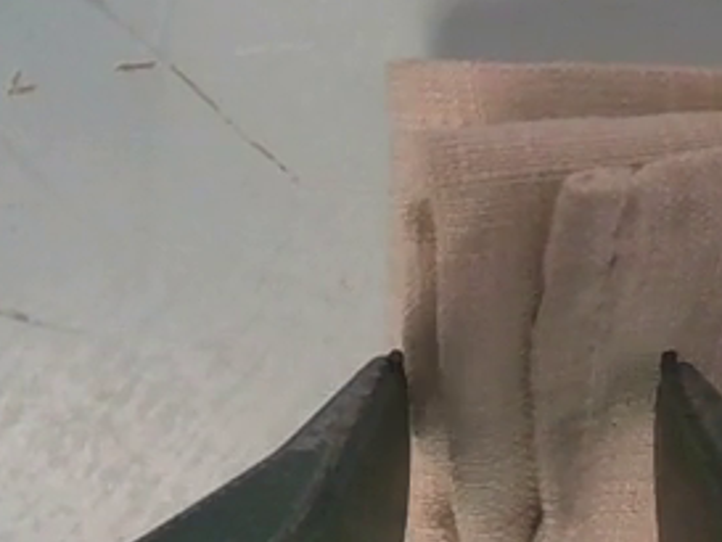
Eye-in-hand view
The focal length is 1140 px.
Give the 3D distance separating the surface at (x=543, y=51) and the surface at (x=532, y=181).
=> 42 mm
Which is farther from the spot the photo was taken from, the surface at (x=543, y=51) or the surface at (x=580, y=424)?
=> the surface at (x=543, y=51)
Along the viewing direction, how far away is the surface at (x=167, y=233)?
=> 191 mm
